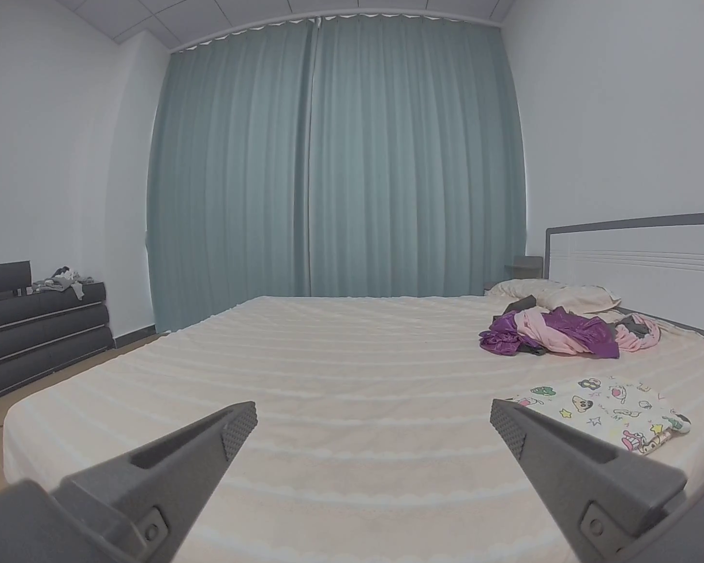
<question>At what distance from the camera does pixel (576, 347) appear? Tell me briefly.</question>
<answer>1.7ft, roughly.</answer>
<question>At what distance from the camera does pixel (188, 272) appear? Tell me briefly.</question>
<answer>6.3ft, roughly.</answer>
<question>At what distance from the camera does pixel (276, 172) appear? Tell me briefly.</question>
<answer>5.9ft, roughly.</answer>
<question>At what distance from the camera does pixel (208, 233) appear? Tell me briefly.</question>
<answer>6.2ft, roughly.</answer>
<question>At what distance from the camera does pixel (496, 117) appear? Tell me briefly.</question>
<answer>5.4ft, roughly.</answer>
